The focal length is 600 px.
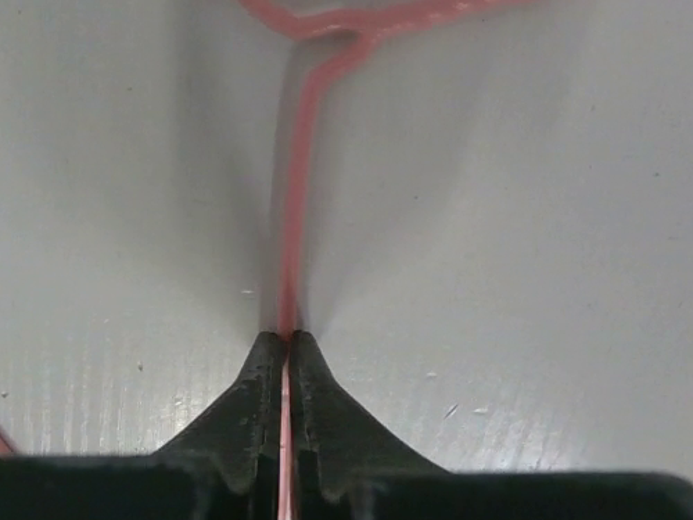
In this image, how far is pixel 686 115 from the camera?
0.14 meters

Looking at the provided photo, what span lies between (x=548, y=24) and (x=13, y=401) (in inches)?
6.27

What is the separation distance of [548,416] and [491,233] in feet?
0.20

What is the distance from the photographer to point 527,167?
14.2 cm

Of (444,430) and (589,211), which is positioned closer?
(589,211)

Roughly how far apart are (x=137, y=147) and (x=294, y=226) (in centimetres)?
4.0

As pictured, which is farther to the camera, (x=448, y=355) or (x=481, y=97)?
(x=448, y=355)

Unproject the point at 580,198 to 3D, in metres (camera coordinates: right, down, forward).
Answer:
(0.055, -0.014, 0.147)

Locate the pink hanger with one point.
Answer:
(300,178)

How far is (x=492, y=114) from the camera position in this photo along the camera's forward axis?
5.36 inches

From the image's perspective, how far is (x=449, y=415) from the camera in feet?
0.56

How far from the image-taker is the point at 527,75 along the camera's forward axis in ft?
0.44

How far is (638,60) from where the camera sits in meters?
0.14

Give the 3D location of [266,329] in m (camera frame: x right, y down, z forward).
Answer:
(-0.021, 0.018, 0.152)

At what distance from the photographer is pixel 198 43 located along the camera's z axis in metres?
0.12

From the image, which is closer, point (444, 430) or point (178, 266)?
point (178, 266)

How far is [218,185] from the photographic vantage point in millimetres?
135
